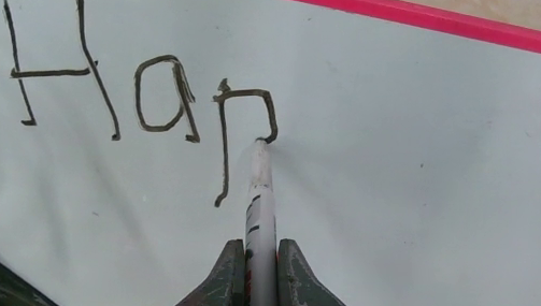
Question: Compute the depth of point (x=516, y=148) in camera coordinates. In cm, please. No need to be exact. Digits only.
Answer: 18

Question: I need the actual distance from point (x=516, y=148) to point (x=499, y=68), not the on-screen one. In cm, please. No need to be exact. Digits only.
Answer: 4

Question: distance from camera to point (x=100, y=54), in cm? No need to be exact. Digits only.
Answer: 17

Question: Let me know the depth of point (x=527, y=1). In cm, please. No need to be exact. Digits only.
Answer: 43

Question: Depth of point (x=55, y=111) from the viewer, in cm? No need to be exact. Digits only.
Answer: 19

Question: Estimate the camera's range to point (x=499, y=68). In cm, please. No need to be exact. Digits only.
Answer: 16

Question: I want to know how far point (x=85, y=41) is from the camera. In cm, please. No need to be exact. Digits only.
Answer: 17

